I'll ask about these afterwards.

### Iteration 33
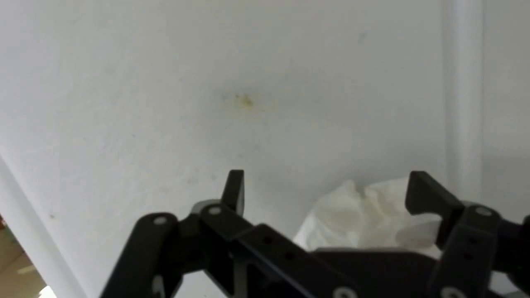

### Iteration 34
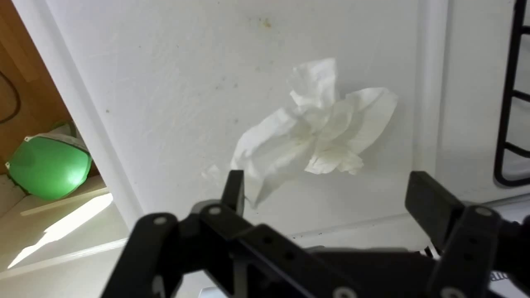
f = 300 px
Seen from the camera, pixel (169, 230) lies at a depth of 102 millimeters.
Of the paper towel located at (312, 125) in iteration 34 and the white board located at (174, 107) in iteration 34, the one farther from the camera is the white board.
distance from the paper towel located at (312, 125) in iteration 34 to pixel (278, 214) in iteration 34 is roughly 128 millimeters
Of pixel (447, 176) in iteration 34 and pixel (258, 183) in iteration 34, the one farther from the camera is pixel (447, 176) in iteration 34.
